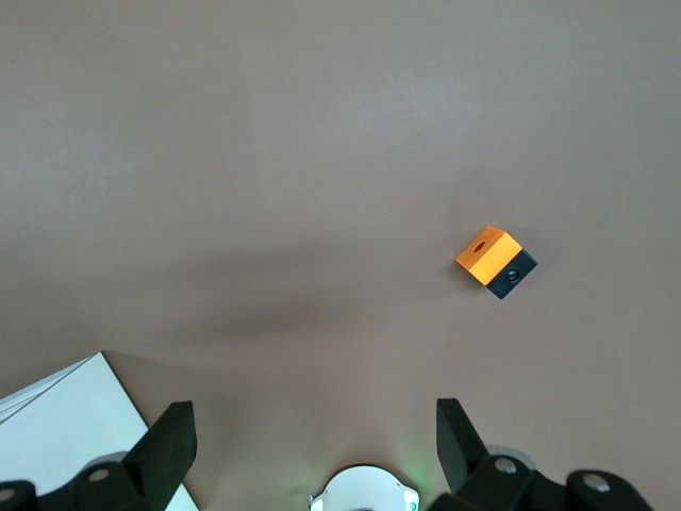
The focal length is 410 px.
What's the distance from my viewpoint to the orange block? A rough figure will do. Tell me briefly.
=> Somewhere near 55 centimetres.
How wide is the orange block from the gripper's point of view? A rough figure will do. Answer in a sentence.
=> It measures about 7 centimetres.
